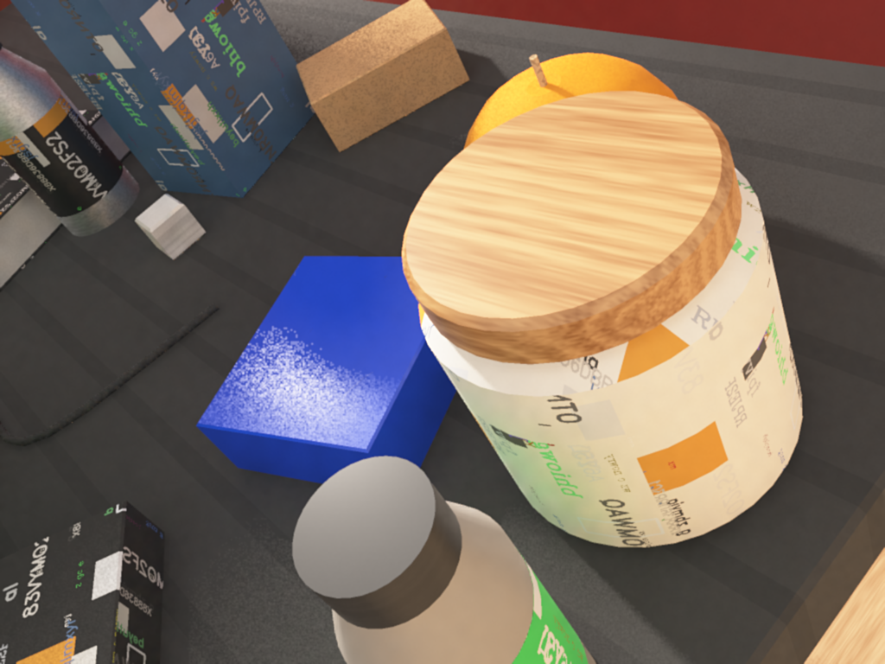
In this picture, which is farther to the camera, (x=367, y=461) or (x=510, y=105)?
(x=510, y=105)

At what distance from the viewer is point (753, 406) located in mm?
216

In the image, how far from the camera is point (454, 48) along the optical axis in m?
0.438

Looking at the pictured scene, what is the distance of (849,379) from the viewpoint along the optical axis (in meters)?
0.256

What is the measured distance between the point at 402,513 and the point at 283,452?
0.462 ft

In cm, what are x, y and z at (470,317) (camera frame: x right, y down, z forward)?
(0.6, -0.3, 19.5)

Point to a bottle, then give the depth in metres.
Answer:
(423, 576), 0.164 metres

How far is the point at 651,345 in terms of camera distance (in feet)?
0.630

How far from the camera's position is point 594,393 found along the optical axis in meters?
0.195

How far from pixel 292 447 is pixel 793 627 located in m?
0.157

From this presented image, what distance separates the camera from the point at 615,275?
0.185 metres

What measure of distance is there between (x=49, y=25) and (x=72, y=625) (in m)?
0.285

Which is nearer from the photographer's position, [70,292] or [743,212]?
[743,212]

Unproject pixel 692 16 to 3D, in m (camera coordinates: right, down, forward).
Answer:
(0.166, -0.210, 0.603)

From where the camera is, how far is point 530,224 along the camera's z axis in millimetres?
207

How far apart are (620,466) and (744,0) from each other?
0.446m

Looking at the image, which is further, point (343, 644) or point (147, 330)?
point (147, 330)

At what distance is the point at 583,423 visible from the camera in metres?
0.203
